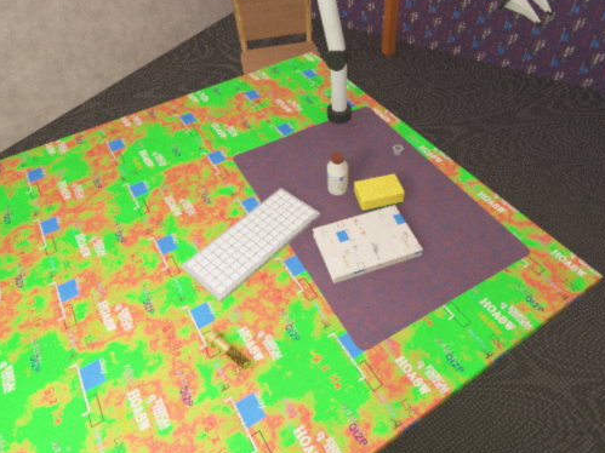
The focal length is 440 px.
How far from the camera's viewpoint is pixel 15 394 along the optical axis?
81.9cm

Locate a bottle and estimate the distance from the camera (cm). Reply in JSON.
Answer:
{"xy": [337, 175], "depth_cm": 101.9}

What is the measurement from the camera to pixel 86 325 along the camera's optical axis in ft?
2.941

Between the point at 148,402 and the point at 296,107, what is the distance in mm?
887

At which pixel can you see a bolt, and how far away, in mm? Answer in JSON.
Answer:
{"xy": [227, 348], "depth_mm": 814}

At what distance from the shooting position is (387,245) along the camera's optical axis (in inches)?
36.95

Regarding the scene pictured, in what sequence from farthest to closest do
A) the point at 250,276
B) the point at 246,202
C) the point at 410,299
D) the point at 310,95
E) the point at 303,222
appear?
the point at 310,95, the point at 246,202, the point at 303,222, the point at 250,276, the point at 410,299

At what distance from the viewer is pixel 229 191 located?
110.6cm

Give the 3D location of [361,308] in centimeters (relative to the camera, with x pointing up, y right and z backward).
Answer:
(-16.1, 11.8, -87.0)

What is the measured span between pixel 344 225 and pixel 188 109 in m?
0.677

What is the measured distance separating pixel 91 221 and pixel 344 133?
2.243 ft

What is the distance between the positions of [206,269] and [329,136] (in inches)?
20.53

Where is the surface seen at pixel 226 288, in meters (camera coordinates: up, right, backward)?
(-0.126, -0.154, -0.905)

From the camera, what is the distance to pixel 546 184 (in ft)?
7.529

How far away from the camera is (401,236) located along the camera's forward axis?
37.40 inches

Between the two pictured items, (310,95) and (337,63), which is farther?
(310,95)

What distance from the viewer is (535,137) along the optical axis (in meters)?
2.545

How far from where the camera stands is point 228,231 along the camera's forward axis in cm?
99.9

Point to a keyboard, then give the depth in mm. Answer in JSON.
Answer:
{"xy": [250, 244], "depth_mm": 972}

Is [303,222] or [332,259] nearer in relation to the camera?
[332,259]

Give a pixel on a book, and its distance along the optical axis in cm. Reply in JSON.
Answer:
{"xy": [366, 244], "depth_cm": 94.5}
